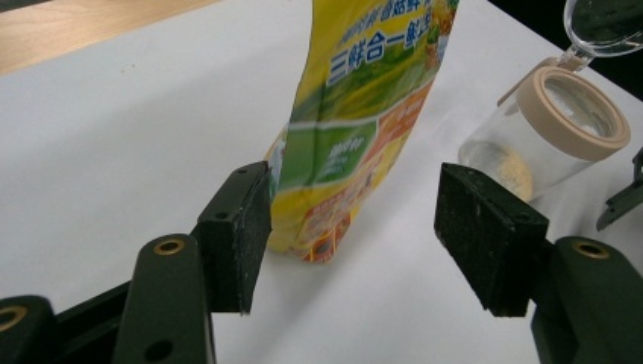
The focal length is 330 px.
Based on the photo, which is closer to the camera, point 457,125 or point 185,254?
point 185,254

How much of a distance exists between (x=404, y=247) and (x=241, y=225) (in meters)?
0.19

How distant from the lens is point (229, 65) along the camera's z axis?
288 millimetres

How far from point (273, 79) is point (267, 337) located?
0.689 feet

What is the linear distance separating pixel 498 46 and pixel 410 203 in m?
0.31

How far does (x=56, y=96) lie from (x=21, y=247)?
0.367ft

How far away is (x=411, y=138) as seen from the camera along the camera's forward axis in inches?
11.89

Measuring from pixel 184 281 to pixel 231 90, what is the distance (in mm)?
238

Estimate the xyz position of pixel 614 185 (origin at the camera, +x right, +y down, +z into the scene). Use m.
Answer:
(0.316, 0.005, 0.349)

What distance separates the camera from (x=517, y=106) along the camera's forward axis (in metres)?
0.24

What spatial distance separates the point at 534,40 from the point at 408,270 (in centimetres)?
44.4

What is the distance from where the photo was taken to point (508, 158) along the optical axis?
0.26 meters

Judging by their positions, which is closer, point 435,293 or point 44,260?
point 44,260

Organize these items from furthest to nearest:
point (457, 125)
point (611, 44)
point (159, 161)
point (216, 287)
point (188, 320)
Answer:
point (457, 125) > point (611, 44) > point (159, 161) > point (216, 287) > point (188, 320)

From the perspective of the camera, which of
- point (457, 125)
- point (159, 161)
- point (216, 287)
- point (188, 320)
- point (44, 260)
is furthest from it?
point (457, 125)

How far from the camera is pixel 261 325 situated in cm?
18.7

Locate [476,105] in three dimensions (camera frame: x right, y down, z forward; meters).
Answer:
(0.172, -0.083, 0.357)

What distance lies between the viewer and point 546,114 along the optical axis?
223 mm

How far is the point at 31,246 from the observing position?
17.6cm

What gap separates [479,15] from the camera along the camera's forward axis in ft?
1.54

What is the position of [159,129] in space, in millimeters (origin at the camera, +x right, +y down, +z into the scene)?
(-115, -37, 236)

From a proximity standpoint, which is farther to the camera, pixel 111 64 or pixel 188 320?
pixel 111 64

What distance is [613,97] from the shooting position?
44.7 cm
